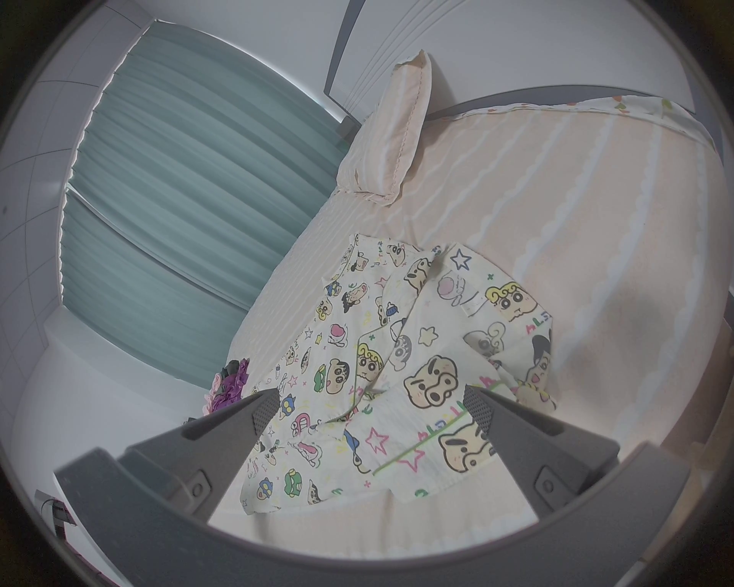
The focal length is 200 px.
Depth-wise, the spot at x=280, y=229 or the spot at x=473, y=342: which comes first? the spot at x=473, y=342
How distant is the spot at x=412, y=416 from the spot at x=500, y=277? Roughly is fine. 156 mm
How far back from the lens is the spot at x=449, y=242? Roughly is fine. 223 mm
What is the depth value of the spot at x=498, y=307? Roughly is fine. 166 mm
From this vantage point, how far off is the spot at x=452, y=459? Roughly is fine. 113 mm
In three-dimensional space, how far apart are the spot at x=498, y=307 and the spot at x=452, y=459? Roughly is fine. 137 mm
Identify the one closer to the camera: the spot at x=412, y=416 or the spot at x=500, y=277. the spot at x=412, y=416
